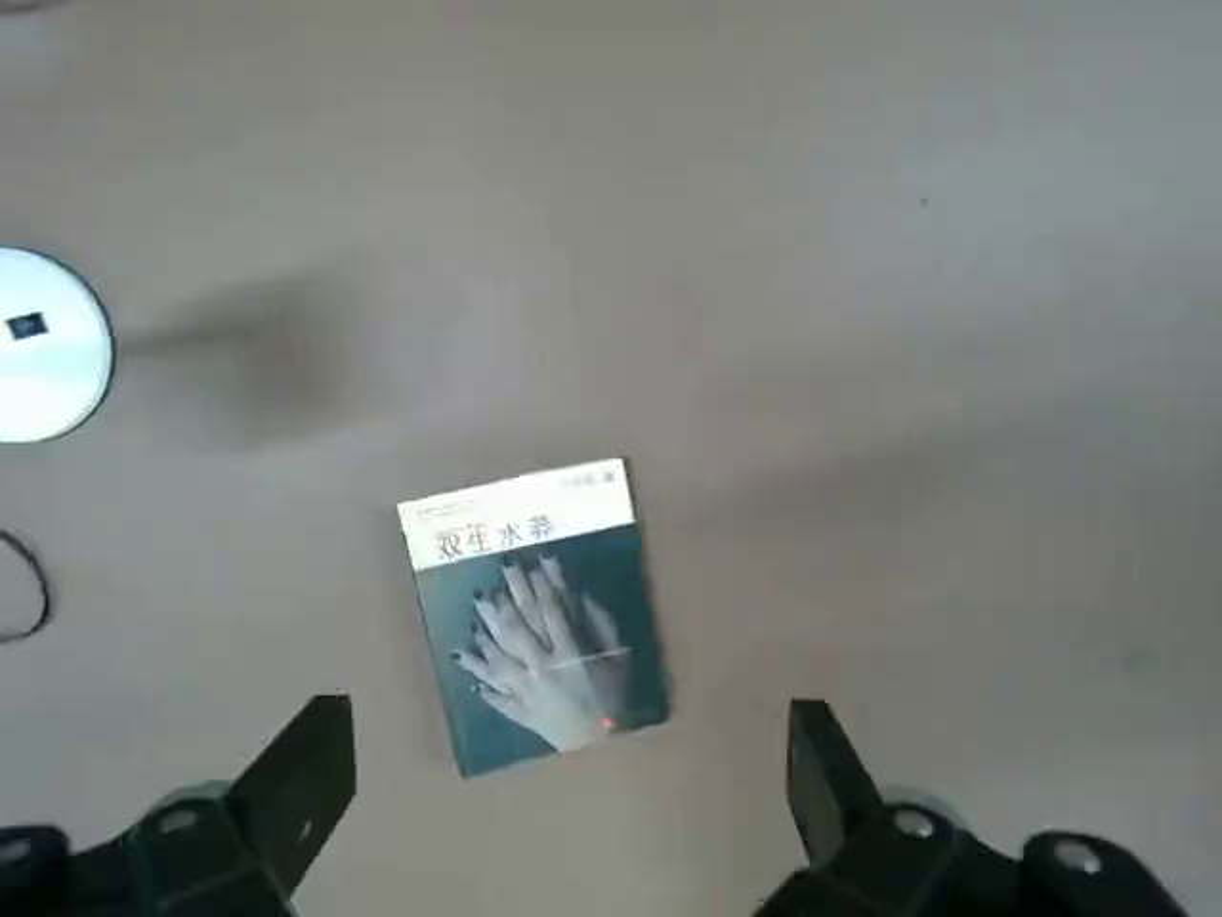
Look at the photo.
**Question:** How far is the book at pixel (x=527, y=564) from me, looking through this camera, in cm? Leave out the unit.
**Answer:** 54.2

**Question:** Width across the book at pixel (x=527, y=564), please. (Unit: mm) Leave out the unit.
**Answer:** 164

